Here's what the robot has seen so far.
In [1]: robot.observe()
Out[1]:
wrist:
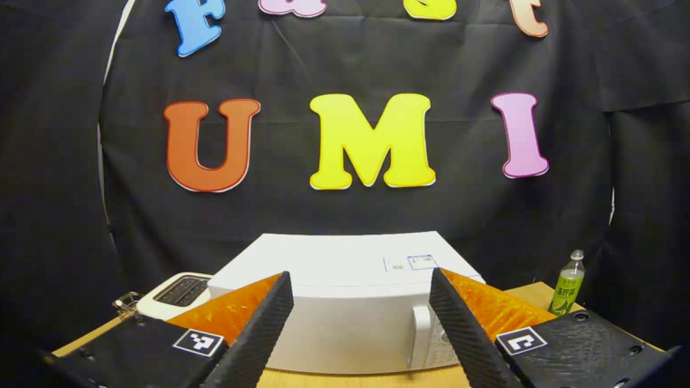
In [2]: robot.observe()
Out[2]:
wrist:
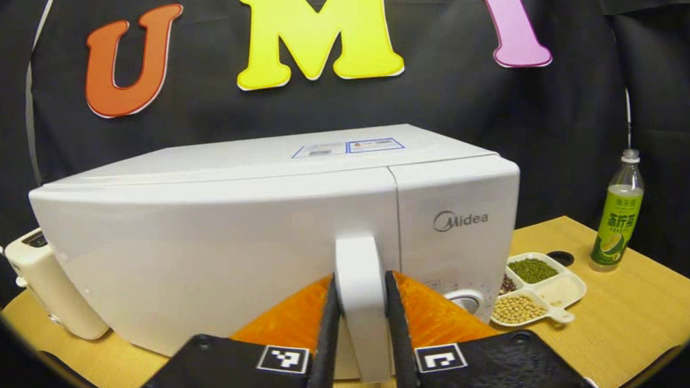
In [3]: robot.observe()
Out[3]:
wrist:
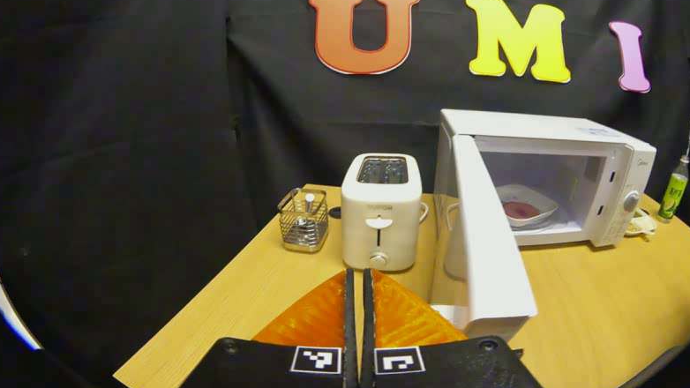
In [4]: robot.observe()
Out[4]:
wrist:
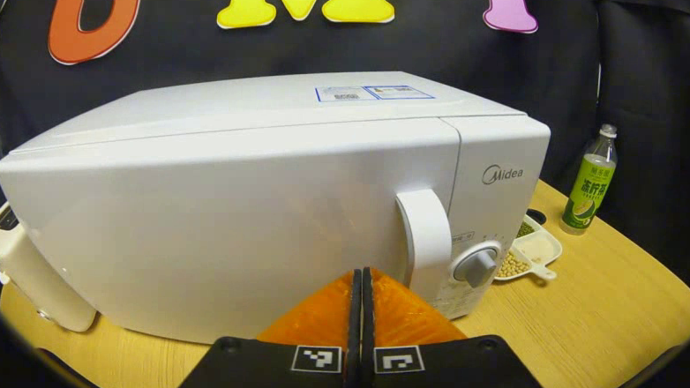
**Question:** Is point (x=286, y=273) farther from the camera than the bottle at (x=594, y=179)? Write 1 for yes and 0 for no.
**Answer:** 0

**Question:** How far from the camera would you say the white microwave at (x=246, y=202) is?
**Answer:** about 119 mm

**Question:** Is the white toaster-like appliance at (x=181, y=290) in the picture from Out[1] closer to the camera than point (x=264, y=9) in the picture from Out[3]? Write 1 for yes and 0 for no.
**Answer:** 1

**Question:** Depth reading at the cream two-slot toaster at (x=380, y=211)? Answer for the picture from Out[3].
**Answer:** about 372 mm

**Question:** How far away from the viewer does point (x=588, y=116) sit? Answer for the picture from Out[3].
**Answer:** about 596 mm

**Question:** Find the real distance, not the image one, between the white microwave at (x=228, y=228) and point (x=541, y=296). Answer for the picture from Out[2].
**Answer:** about 352 mm

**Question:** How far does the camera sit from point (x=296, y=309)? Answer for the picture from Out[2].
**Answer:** about 111 mm

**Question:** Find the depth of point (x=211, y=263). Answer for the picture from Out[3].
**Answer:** about 779 mm

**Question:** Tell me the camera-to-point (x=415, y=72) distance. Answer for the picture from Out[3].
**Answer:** about 651 mm

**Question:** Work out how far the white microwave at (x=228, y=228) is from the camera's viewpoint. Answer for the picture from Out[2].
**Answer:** about 136 mm

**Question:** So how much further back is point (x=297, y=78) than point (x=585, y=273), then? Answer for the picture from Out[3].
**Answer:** about 348 mm

